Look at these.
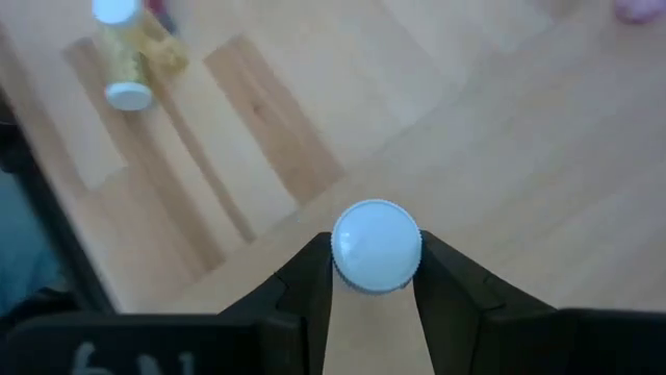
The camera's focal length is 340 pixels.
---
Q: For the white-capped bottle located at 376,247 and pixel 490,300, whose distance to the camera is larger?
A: My answer is the white-capped bottle located at 376,247.
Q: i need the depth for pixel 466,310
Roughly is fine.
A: The depth is 3 inches.
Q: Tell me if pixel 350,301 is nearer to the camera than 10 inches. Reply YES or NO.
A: YES.
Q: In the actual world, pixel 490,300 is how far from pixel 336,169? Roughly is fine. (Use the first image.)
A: Approximately 7 inches.
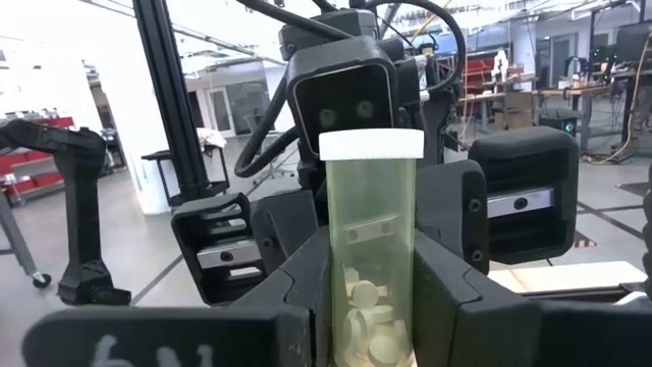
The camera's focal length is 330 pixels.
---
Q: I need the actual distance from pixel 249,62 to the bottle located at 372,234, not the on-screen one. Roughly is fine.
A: Close to 189 inches.
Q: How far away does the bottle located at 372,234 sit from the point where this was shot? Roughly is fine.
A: The depth is 3 inches.
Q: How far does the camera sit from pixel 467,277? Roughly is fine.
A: Maybe 3 inches.
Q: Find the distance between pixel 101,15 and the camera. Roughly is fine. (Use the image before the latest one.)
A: The camera is 8 inches from pixel 101,15.
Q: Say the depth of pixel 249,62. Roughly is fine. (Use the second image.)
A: Roughly 175 inches from the viewpoint.
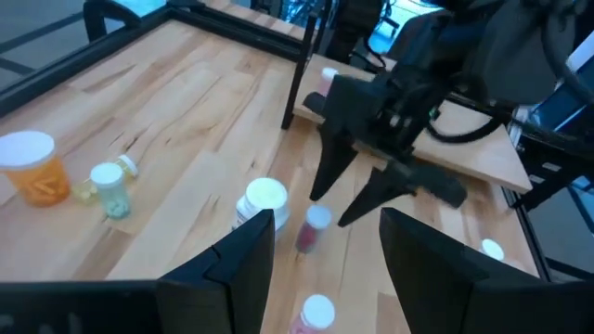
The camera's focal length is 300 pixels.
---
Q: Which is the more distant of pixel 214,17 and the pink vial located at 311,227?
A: Pixel 214,17 is further away.
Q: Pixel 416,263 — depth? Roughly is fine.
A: It's roughly 3 inches from the lens.
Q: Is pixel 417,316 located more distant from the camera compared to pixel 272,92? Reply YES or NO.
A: NO.
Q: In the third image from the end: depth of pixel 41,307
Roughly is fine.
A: Roughly 9 inches from the viewpoint.
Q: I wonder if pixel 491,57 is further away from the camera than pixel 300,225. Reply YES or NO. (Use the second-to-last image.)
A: YES.
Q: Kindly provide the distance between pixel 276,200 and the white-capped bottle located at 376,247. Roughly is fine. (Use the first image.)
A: I'd say 6 inches.
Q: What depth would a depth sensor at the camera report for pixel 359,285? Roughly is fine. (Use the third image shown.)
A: 13 inches from the camera.
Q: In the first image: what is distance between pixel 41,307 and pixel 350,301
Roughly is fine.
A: I get 9 inches.
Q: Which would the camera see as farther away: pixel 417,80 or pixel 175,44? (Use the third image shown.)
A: That's pixel 175,44.
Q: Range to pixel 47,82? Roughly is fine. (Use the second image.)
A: Its depth is about 143 inches.
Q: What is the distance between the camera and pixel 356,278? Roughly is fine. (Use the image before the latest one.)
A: Roughly 3 inches from the viewpoint.
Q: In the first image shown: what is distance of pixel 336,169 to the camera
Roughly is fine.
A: About 9 inches.
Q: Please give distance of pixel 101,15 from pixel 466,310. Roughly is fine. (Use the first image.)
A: It's about 9 inches.
